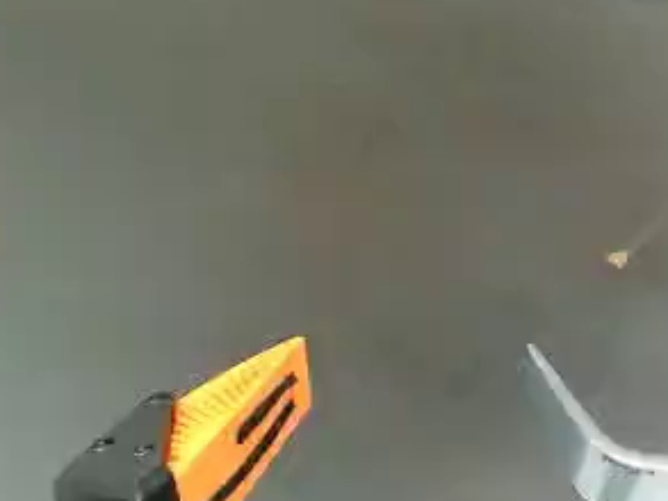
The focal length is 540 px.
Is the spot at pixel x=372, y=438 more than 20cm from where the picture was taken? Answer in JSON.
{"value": true}
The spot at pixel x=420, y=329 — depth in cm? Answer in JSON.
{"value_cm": 21.5}
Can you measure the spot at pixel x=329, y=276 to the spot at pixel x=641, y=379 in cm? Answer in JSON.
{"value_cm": 13.2}
